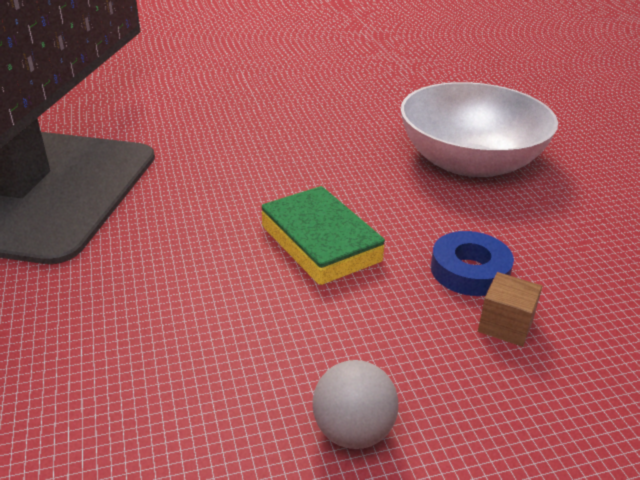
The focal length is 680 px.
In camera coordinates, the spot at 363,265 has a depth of 60.7 centimetres.
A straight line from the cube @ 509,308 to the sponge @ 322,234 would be 17.7 centimetres long.
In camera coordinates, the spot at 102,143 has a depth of 77.1 centimetres.
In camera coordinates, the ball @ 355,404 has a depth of 42.2 centimetres.
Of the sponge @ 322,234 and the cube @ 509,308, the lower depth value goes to the cube.
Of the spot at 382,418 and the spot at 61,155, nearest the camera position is the spot at 382,418.
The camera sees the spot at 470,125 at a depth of 81.6 centimetres.
